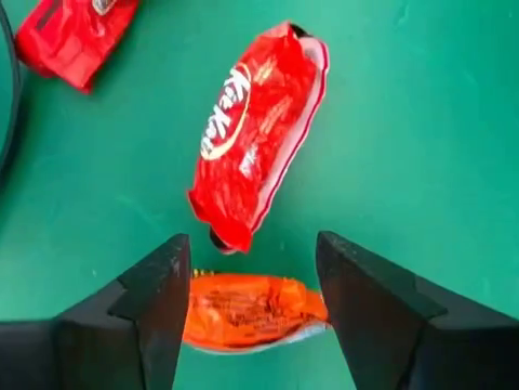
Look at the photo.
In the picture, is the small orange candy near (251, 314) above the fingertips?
no

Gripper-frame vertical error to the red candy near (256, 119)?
up by 3.7 cm

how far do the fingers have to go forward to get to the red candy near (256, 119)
2.7 cm

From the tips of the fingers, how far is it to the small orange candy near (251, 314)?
2.3 cm

